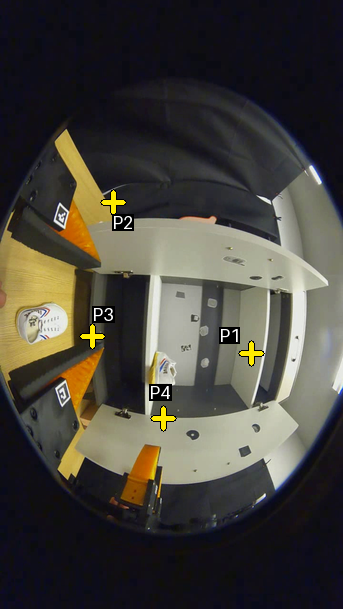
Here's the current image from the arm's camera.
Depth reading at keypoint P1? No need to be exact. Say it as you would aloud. Forty-nine centimetres.
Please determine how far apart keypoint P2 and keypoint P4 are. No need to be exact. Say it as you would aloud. One hundred twenty-one centimetres.
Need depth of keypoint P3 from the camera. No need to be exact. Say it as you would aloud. Thirty-nine centimetres.
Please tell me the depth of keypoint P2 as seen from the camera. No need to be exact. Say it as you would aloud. Eighty-two centimetres.
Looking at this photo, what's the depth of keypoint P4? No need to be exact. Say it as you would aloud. Thirty-eight centimetres.
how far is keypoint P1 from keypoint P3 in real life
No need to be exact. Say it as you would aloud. Sixty-three centimetres.
